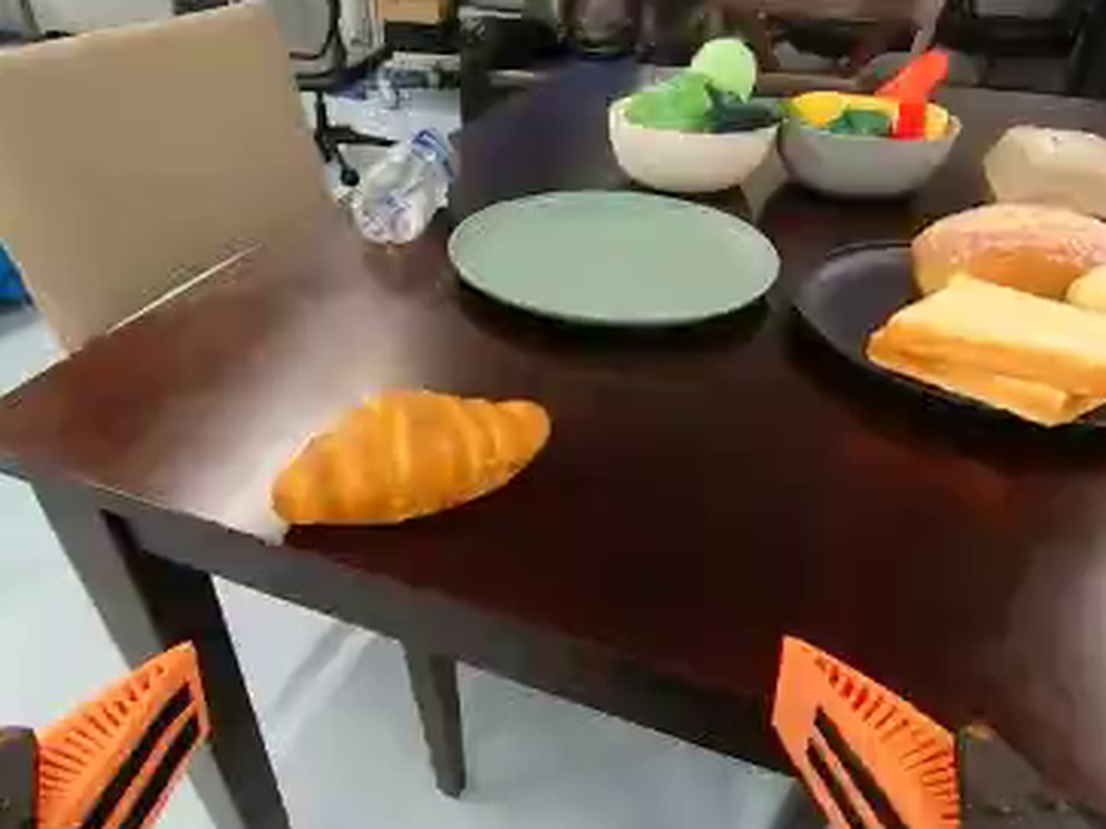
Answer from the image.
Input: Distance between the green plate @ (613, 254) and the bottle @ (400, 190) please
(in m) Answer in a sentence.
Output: The bottle @ (400, 190) lies at a distance from the green plate @ (613, 254) of about 0.182 m.
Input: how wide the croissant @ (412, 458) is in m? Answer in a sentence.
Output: The croissant @ (412, 458) measures 0.062 m across.
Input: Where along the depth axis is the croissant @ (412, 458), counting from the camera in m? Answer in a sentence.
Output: The photo places the croissant @ (412, 458) at a depth of 0.338 m.
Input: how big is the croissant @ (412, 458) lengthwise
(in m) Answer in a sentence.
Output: The longest measurement of the croissant @ (412, 458) is around 0.119 m.
